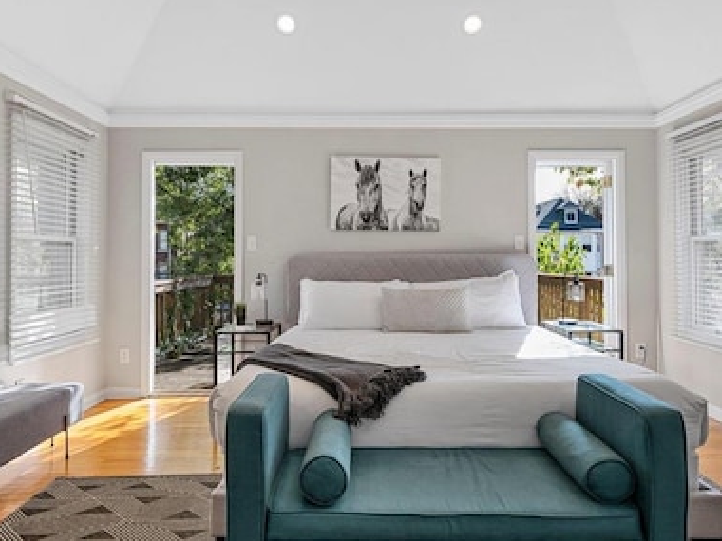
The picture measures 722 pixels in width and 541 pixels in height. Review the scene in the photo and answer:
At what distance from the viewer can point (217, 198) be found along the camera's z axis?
7.56 meters

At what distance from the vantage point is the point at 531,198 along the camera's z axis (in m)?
5.12

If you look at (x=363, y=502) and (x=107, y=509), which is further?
(x=107, y=509)

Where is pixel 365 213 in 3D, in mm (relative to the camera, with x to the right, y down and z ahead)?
(39, -482, 5089)

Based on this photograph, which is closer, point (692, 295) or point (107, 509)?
point (107, 509)

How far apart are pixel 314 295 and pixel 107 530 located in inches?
86.9

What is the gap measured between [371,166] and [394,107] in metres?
0.52

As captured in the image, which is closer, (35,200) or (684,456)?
(684,456)

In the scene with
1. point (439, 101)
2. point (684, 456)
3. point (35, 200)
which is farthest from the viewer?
point (439, 101)

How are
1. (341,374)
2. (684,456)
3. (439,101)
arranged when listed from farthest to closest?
(439,101), (341,374), (684,456)

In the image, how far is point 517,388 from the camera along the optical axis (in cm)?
250

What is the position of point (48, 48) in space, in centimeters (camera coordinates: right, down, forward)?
(-198, -141, 381)

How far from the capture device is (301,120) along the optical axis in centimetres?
508

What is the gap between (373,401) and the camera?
2455mm

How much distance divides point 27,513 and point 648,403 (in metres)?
2.73

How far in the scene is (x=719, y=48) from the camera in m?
3.85

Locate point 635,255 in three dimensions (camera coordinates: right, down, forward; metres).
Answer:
(2.30, -0.13, 5.11)

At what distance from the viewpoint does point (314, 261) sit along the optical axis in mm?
4951

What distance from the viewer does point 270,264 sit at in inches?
202

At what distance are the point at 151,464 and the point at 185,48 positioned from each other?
9.62 feet

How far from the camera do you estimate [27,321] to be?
385 centimetres

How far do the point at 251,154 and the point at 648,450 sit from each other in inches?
158

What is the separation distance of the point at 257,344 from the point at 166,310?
5.78ft
